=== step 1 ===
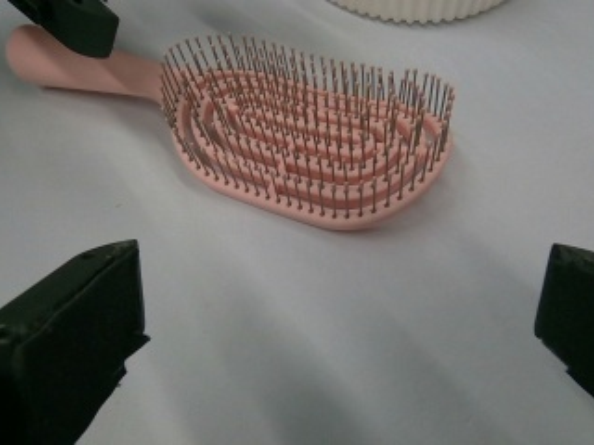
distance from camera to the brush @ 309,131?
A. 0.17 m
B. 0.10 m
A
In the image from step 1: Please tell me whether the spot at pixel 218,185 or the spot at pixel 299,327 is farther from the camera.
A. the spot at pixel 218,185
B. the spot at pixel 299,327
A
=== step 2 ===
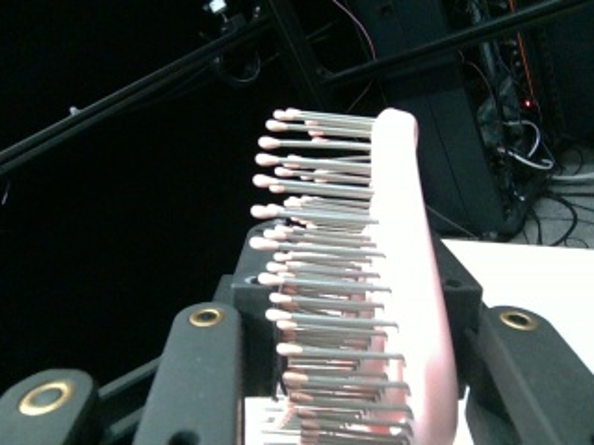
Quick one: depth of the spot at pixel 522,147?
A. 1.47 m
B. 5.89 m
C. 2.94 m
A
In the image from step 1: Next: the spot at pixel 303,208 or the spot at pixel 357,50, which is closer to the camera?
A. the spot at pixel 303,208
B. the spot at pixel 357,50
A
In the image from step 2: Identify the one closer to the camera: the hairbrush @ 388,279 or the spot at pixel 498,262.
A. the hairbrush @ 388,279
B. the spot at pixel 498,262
A
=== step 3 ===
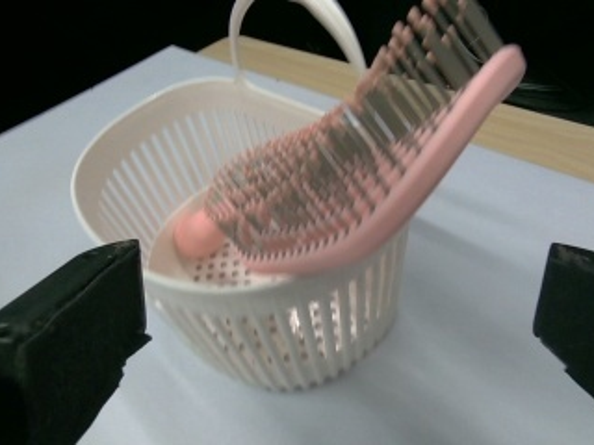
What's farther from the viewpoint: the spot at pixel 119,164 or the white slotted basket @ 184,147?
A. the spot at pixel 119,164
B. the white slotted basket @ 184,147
B
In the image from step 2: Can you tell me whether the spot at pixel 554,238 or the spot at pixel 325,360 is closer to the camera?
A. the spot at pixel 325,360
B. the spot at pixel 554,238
A
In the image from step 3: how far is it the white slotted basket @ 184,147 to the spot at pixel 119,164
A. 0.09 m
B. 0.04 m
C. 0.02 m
B
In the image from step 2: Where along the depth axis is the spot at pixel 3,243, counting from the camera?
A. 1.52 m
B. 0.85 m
B
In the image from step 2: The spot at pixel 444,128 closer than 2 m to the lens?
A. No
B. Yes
B
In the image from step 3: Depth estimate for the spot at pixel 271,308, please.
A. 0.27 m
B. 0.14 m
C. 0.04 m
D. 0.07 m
B
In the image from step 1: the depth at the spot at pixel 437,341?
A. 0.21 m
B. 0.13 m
B
